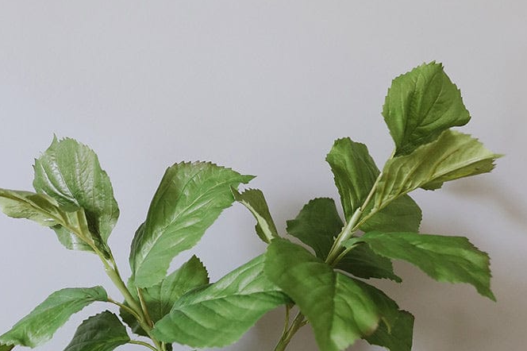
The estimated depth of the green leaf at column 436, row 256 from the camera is 1.03 metres.
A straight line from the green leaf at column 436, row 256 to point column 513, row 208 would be 0.29 metres long.
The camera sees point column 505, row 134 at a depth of 1.28 metres.
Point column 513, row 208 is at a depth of 1.29 metres.
